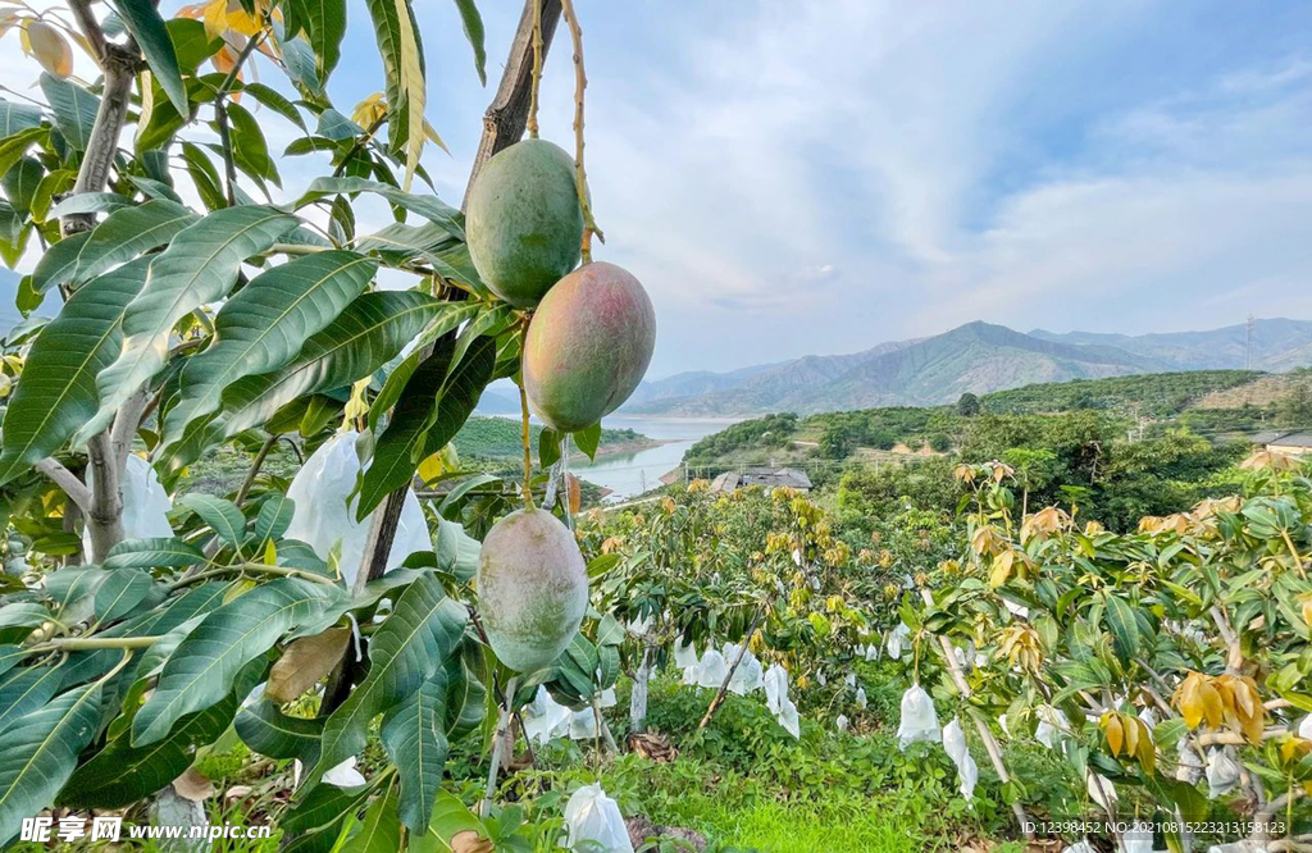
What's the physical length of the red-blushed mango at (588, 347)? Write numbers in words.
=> One hundred eighteen millimetres
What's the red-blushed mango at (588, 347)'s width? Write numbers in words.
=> Eighty-four millimetres
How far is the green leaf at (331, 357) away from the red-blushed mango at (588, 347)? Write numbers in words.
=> One hundred ninety-six millimetres
